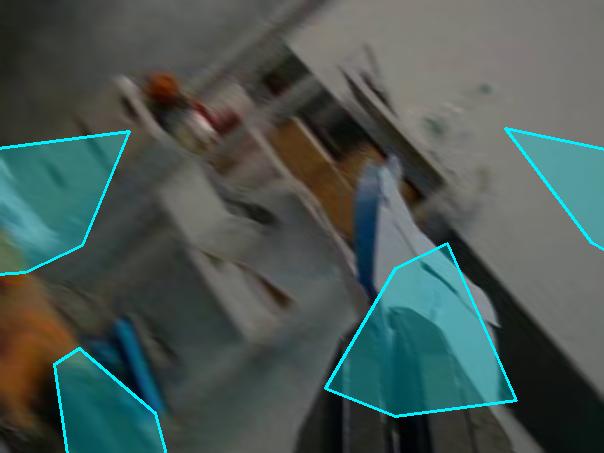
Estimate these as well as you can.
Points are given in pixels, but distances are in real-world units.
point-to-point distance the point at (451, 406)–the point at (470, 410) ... 0.1 in.
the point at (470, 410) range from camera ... 2.9 in.
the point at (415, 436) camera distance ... 2.9 in.
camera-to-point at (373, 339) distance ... 3.6 in.
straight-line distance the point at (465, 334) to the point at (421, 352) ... 4.1 in.
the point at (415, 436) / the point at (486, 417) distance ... 0.4 in.
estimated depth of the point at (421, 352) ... 3.3 in.
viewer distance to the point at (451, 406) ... 2.9 in.
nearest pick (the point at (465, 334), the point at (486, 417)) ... The point at (486, 417).
